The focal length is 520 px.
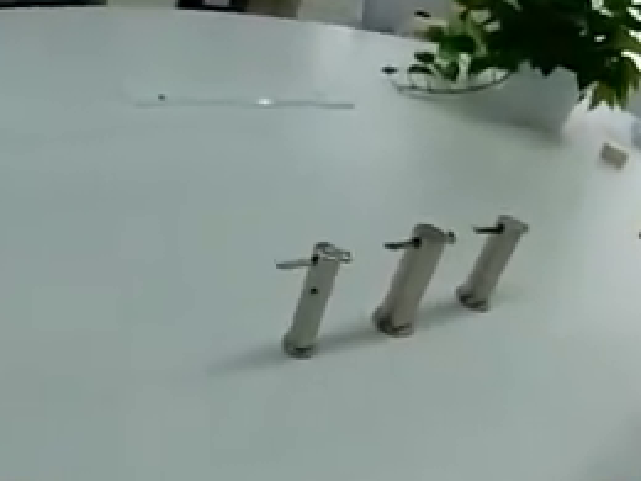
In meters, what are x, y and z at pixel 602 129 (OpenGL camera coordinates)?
(0.715, 0.289, -1.168)

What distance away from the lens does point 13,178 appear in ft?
1.107

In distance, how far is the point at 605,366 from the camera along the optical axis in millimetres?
326

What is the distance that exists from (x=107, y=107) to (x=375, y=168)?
276 millimetres

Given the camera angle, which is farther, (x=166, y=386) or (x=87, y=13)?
(x=87, y=13)

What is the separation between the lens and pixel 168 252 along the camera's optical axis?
312 millimetres

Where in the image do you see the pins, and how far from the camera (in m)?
(412, 277), 0.282 m

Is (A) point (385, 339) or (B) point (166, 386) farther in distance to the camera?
(A) point (385, 339)

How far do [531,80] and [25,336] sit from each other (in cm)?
84.2

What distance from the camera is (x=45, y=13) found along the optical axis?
824 millimetres

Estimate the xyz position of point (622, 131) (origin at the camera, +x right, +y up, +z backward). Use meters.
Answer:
(0.844, 0.313, -1.267)

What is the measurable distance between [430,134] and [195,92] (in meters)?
0.297

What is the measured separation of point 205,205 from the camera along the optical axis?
0.367 meters

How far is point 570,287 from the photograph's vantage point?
0.409 metres

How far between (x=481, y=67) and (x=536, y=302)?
55.6 cm

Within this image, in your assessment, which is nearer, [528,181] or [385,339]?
[385,339]

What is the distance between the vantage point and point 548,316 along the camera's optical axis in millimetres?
359

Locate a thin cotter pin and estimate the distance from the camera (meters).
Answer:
(316,265), 0.238 meters

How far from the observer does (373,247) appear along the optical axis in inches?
14.84
